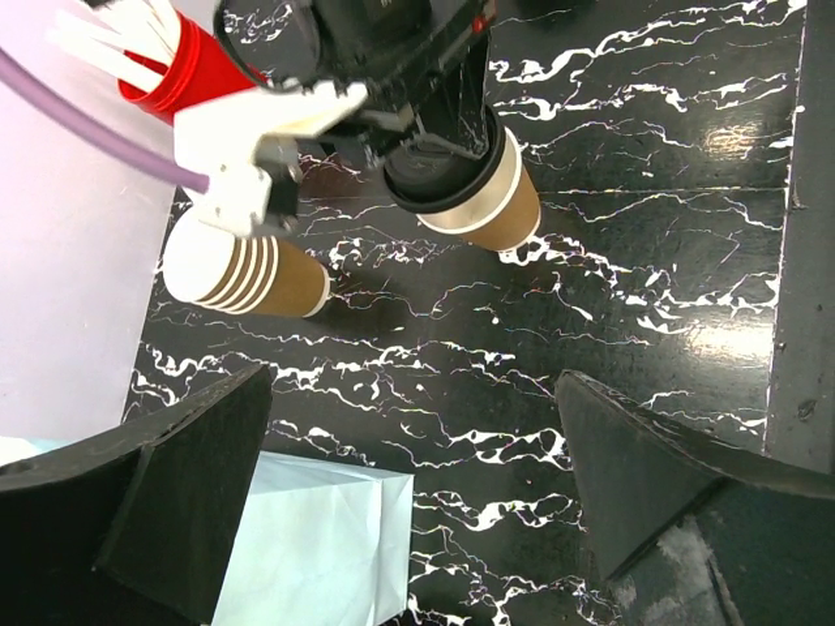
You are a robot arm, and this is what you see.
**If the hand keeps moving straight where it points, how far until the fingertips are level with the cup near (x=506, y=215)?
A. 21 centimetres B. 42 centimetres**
A

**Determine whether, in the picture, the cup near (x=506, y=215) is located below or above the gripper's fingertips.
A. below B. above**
B

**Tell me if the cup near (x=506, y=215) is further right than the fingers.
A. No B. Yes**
B

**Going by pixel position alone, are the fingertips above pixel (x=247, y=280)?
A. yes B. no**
B

